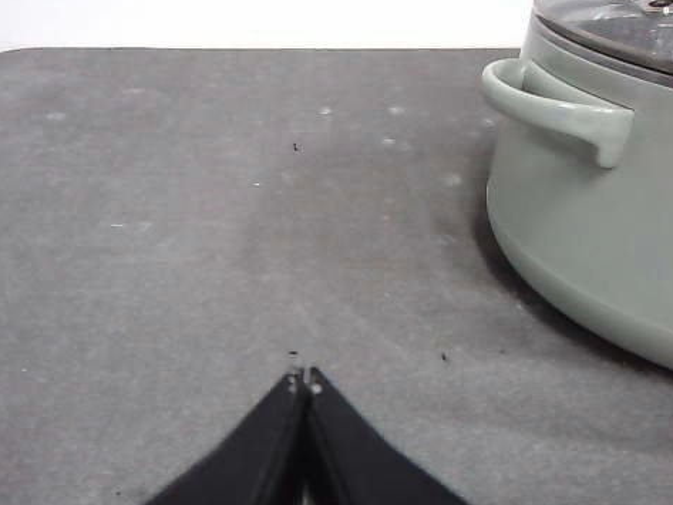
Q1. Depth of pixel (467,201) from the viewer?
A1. 44.2cm

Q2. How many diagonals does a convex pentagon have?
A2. A convex pentagon has five diagonals.

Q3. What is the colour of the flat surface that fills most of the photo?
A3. Grey

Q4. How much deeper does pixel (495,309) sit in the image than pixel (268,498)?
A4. 25.7cm

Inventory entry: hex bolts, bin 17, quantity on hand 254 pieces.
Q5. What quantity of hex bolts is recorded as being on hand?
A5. The recorded quantity on hand is 254 pieces.

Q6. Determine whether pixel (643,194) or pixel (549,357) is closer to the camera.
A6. pixel (643,194)

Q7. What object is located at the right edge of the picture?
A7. A pot with a lid

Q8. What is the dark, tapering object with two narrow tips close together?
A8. It is a gripper with two fingers.

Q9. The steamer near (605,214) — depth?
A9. 28.2cm

